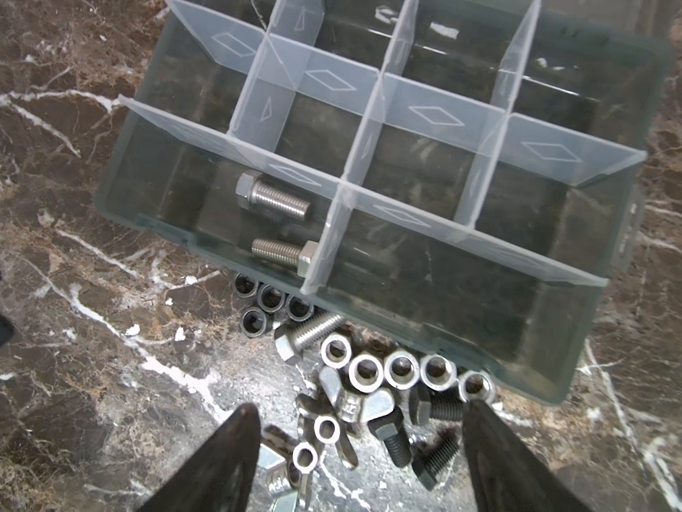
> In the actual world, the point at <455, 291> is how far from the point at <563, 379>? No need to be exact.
8 cm
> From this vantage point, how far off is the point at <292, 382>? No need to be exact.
22 cm
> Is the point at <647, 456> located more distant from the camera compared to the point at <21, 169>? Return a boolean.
False
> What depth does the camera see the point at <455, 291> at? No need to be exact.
20 cm
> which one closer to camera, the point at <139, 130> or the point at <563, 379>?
The point at <563, 379>
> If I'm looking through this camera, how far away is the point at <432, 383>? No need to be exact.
19 cm
